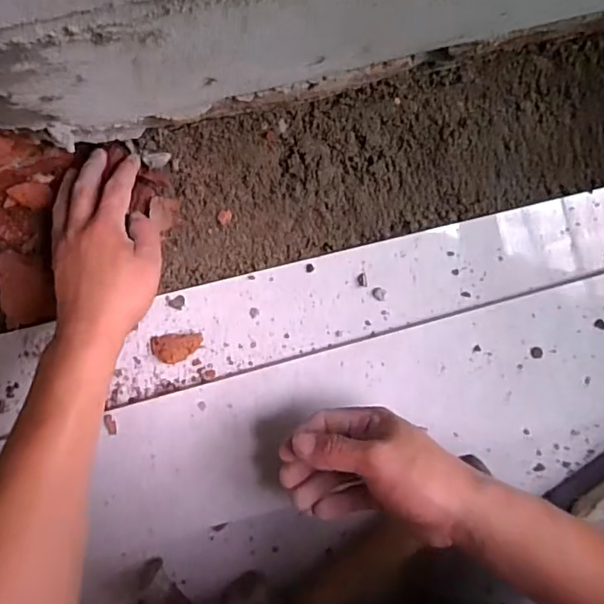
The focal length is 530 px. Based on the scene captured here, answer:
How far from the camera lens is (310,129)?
46.9cm

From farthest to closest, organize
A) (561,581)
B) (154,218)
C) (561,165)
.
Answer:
(561,165), (154,218), (561,581)

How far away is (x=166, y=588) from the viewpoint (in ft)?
1.725

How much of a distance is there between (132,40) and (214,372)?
34.8 cm

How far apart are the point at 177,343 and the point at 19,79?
0.297m

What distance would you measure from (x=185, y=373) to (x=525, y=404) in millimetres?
315

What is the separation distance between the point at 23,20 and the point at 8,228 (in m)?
0.342

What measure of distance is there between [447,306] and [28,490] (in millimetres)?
365

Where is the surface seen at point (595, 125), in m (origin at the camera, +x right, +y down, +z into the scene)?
(0.273, -0.167, 0.493)

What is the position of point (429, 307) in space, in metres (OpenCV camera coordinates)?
(0.117, 0.001, 0.511)

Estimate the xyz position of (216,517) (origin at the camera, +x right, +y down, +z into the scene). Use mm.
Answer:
(-81, 192, 531)

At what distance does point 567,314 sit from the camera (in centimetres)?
51.0

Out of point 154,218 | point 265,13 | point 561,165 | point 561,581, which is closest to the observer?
point 265,13

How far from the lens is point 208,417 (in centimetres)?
50.2

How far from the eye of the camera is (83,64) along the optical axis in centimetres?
21.9

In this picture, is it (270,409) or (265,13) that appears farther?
(270,409)

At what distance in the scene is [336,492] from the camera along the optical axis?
18.72 inches

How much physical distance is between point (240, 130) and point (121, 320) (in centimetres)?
19.6

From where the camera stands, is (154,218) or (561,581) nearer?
(561,581)

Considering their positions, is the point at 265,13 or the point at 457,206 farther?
the point at 457,206

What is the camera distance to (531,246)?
50.4 centimetres

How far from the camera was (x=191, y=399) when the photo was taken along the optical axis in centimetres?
49.8

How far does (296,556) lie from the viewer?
0.551 meters
